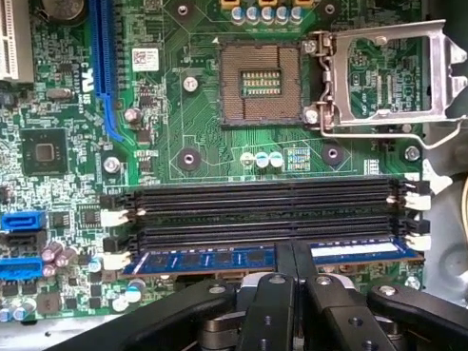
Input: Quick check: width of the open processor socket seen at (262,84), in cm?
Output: 4.0 cm
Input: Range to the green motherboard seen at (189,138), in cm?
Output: 19.4 cm
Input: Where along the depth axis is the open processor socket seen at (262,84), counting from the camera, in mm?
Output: 194 mm
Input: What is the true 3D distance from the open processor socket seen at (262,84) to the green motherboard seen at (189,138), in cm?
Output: 4.6 cm
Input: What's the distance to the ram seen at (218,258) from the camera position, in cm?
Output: 18.0 cm
